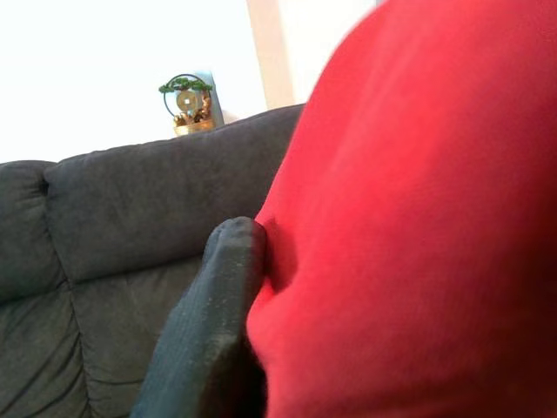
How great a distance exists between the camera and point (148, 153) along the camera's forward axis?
59.4cm

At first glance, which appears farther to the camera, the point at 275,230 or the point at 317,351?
the point at 275,230

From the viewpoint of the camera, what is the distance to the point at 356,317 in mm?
65

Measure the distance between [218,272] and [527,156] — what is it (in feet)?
0.195

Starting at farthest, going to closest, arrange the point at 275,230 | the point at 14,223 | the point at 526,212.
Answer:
the point at 14,223, the point at 275,230, the point at 526,212

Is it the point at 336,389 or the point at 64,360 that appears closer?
the point at 336,389

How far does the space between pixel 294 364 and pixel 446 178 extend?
0.043 metres

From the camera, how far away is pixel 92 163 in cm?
59.2

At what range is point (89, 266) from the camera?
597mm

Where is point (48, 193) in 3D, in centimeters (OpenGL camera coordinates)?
(-38.5, 2.3, -58.9)

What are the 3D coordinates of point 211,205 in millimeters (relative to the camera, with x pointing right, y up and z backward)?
(-115, 5, -587)

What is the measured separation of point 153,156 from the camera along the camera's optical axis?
589 mm

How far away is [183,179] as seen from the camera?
57.9 cm

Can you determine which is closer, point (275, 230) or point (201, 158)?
point (275, 230)

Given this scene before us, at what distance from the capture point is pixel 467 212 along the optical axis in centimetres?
6.3

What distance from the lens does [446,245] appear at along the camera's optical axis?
6.4 cm

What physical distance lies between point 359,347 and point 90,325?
0.659 m

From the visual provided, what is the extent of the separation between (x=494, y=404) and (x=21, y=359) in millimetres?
725

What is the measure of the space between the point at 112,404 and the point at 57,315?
17.6cm

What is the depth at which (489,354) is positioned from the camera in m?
0.066

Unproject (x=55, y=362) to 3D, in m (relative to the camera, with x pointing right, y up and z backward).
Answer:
(-0.375, -0.258, -0.592)

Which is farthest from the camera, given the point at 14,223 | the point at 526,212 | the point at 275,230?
the point at 14,223
